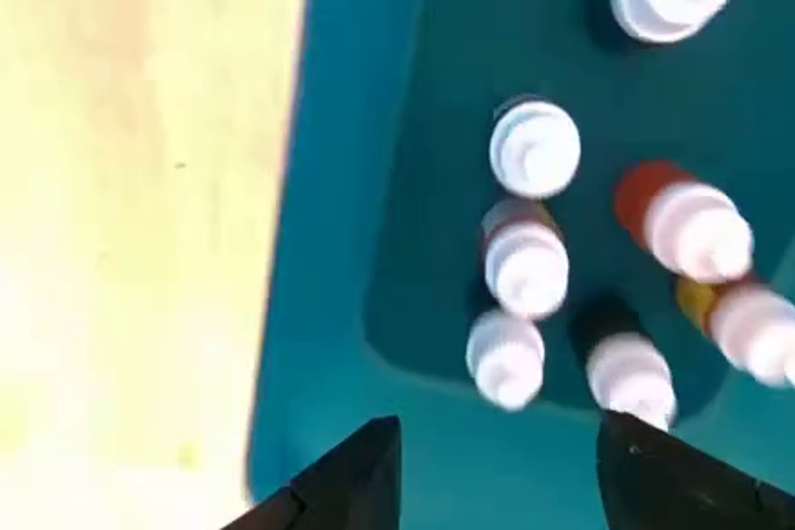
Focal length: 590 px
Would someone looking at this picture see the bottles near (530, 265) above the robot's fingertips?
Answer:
Yes.
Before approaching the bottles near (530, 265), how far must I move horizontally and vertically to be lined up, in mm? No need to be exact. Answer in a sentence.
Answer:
Aiming the tool tip at the bottles near (530, 265) without moving forward requires 9 mm to the right and 24 mm up.
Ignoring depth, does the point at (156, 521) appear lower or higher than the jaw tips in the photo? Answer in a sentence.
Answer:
The point at (156, 521) is lower in the photo.
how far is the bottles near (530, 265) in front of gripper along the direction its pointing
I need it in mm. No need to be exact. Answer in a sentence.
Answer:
Along the gripper's pointing direction, the bottles near (530, 265) lies ahead of the fingertips by 27 mm.
